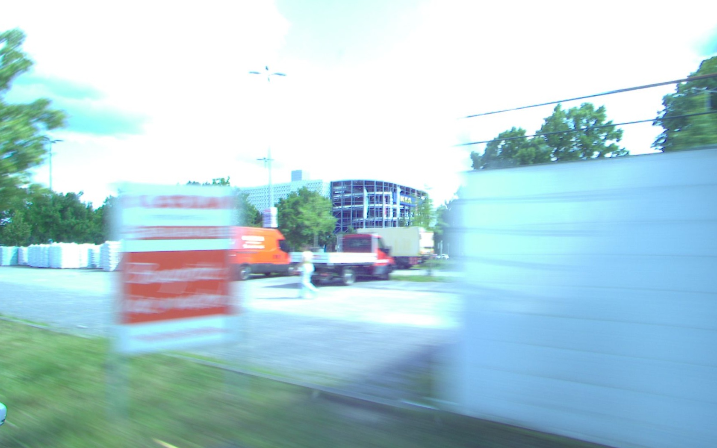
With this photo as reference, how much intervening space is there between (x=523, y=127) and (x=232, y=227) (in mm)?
2321

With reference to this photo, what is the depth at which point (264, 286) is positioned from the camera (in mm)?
17863

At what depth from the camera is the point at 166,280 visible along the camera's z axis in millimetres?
3204

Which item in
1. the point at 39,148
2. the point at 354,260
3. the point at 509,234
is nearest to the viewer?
the point at 509,234

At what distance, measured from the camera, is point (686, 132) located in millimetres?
15602

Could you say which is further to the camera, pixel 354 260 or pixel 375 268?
pixel 375 268

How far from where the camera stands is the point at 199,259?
130 inches

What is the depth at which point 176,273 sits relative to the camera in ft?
10.6

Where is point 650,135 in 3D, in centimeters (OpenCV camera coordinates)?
(177, -52, 249)

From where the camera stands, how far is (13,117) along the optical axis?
811 centimetres

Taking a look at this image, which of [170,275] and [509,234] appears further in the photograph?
[170,275]

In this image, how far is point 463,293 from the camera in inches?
122

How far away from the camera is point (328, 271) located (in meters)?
17.6

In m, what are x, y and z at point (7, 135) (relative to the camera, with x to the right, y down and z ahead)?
(-5.52, -1.33, 6.94)

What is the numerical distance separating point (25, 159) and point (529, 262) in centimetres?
819

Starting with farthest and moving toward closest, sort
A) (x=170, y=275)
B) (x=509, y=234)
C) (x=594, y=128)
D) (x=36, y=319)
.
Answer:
(x=36, y=319) > (x=170, y=275) > (x=509, y=234) > (x=594, y=128)

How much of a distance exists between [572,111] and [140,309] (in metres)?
3.28

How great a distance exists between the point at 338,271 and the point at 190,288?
15.0m

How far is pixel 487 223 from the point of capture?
3.04 m

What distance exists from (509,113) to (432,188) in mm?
18635

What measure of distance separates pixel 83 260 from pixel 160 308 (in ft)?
123

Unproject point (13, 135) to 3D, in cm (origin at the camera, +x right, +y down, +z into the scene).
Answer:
(-575, -141, 735)

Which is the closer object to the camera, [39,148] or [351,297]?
[39,148]
